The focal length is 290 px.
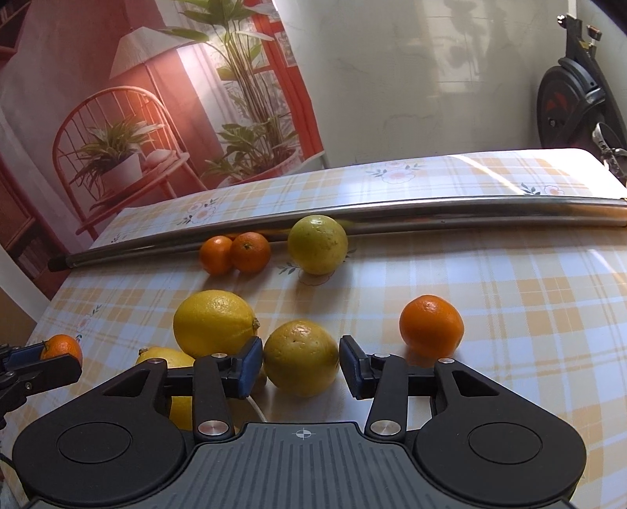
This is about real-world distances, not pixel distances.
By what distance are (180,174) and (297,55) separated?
2.325 ft

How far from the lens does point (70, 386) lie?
24.4 cm

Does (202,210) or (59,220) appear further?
(59,220)

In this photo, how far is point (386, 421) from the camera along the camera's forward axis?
0.06 m

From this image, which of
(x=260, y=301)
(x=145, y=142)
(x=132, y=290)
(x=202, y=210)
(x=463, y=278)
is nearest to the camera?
(x=463, y=278)

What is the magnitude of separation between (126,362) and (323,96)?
1.25 meters

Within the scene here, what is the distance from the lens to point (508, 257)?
0.19 m

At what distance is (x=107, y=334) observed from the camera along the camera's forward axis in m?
0.28

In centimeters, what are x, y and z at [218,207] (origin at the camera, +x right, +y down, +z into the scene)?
(-11.7, -9.4, 40.1)

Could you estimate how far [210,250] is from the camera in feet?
0.89

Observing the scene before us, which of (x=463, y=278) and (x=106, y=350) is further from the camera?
(x=106, y=350)

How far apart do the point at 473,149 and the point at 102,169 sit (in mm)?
1521

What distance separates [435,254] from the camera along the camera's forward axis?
0.22 metres

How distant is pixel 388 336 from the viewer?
188mm

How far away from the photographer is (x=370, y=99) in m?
1.08

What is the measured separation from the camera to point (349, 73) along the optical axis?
1.01 meters

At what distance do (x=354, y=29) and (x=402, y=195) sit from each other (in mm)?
1073

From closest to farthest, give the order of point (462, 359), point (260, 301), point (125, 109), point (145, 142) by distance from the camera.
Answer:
point (462, 359) → point (260, 301) → point (125, 109) → point (145, 142)

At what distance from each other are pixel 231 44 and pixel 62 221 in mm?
806

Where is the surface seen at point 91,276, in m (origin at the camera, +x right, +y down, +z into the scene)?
(-0.349, 0.004, 0.400)

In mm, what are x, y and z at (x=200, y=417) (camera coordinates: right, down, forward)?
(-24, 35, 61)

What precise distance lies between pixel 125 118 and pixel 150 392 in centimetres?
94.3

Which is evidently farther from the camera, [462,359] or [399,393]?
[462,359]
